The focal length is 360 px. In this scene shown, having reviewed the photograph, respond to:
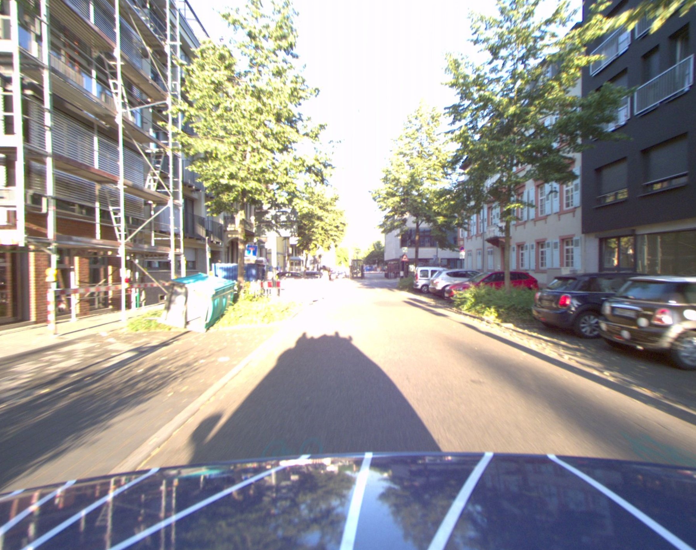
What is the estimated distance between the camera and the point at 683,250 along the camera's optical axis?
11.7 metres

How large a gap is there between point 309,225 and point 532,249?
16.2 metres

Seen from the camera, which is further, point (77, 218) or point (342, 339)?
point (77, 218)

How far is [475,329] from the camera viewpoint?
32.5 feet

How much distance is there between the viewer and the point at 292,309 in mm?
13492

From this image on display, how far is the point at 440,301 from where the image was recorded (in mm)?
18007

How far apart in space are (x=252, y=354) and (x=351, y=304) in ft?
33.6

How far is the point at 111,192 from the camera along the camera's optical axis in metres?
12.0

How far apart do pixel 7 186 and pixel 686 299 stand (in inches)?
556

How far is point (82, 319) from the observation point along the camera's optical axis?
12.5 metres

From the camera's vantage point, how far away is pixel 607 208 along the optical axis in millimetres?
14379

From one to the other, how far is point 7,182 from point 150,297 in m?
8.08

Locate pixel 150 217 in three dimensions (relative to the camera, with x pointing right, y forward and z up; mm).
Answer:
(-8499, 15988, 2469)

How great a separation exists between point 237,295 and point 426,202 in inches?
797

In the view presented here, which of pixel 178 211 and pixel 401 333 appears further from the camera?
pixel 178 211

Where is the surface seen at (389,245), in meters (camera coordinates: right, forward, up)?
(6.77, 55.45, 4.53)

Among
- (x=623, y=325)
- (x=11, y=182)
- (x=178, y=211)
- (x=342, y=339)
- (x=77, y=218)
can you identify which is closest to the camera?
(x=623, y=325)

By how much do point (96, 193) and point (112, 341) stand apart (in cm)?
524

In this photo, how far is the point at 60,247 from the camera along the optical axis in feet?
30.0

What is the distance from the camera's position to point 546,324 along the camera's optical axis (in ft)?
26.4

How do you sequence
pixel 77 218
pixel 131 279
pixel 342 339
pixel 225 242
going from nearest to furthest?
pixel 342 339 < pixel 77 218 < pixel 131 279 < pixel 225 242

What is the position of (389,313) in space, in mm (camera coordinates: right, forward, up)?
(1592, 13284, -1465)

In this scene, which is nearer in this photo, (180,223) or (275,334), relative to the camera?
(275,334)
